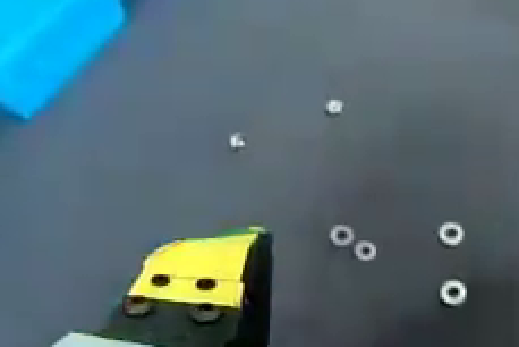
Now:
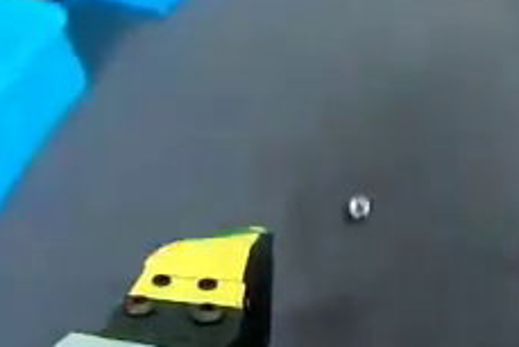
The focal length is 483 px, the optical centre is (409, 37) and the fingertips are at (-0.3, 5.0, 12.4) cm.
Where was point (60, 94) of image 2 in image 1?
[101, 26]
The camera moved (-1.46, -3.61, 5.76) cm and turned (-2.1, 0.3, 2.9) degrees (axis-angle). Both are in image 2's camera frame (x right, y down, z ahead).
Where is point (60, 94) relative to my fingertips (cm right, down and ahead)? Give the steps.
Match in image 1: (101, 26)
Lens distortion: too large to triangulate
Depth by eye ≈ 21.4 cm
Right of the camera ≈ -19.4 cm
Down from the camera ≈ 3.1 cm
From the fingertips = (right, down, depth) - fingertips = (-19.4, 3.1, 21.4) - (-0.3, 5.0, 12.4) = (-19.1, -1.9, 9.0) cm
Between the fingers? no
